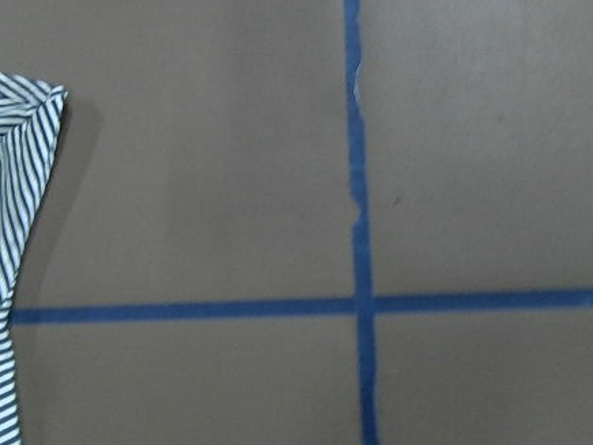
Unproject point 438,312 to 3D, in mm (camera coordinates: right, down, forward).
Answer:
(76, 48, 336)

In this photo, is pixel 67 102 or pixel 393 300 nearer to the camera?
pixel 393 300

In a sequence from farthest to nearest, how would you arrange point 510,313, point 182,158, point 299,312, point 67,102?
point 67,102 > point 182,158 > point 299,312 > point 510,313

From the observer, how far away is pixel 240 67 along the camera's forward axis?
388 millimetres

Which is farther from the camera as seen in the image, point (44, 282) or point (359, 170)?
point (44, 282)

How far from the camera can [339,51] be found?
37.6cm

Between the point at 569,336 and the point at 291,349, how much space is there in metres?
0.144

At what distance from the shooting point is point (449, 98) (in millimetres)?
357

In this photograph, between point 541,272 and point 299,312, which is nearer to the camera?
point 541,272

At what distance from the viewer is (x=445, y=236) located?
0.343m

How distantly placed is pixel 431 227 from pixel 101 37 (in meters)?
0.250

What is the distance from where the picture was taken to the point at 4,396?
1.233ft

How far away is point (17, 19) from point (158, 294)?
224mm

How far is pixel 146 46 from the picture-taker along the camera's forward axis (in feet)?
1.331

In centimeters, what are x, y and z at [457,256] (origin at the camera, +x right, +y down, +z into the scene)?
(8.7, 1.8, 34.0)

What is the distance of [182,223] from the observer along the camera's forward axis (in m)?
0.377

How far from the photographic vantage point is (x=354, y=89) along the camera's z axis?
370 mm

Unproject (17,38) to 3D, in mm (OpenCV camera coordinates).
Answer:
(-192, -127, 429)

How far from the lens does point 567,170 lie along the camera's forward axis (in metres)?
0.336

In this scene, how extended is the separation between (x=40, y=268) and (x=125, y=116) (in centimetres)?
10.9

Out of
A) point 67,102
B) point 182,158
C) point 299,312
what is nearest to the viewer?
point 299,312

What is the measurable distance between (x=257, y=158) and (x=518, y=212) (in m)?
0.151

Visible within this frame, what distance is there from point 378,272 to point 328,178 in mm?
61
